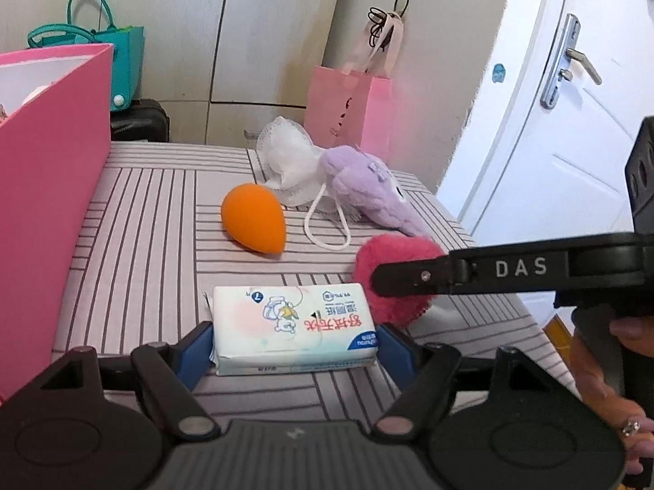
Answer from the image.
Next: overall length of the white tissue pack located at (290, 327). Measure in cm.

7.6 cm.

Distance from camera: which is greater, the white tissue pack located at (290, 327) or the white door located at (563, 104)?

The white door.

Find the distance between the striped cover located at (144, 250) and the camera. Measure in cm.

20.8 cm.

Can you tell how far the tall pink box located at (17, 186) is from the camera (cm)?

9.9 cm.

